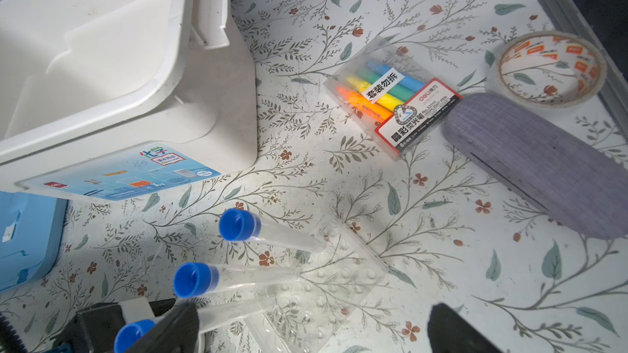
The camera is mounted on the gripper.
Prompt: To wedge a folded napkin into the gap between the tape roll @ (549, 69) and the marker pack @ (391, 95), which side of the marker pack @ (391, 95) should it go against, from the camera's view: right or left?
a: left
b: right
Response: b

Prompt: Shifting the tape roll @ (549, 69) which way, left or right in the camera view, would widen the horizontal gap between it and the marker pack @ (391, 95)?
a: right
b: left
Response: a

